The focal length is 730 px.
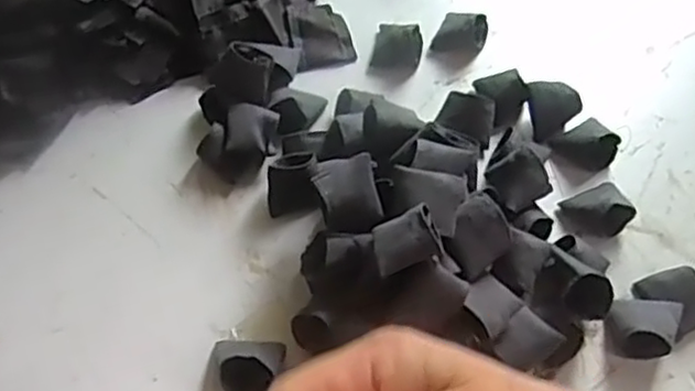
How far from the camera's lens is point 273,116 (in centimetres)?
50.6

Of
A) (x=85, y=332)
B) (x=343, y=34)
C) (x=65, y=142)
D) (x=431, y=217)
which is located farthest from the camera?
(x=343, y=34)

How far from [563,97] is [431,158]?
15.3 centimetres

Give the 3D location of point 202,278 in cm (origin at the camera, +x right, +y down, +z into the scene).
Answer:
(-9.5, 5.4, 46.9)

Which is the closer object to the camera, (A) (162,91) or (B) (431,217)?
(B) (431,217)

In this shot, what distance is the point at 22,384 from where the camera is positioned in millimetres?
424

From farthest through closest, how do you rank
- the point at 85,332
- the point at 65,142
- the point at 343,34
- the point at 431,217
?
1. the point at 343,34
2. the point at 65,142
3. the point at 85,332
4. the point at 431,217

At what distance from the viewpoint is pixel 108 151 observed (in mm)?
510

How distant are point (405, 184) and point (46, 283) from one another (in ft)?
0.785

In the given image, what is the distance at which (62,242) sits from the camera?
1.569 feet

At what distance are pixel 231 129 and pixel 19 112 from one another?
14.6cm

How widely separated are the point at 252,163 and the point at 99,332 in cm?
15.3

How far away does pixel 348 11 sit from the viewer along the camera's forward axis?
0.604 m

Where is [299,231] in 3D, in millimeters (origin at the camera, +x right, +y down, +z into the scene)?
(-33, 24, 484)

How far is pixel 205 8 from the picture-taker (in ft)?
1.777

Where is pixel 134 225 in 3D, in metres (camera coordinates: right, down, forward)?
(-0.143, 0.020, 0.486)

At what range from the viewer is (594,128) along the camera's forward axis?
52.5cm

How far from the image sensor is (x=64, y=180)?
0.498 meters

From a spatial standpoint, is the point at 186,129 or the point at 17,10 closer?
the point at 17,10

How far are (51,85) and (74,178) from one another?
6.8 cm

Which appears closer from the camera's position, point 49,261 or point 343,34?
point 49,261

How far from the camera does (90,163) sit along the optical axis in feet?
1.656

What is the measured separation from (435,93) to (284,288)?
200 mm
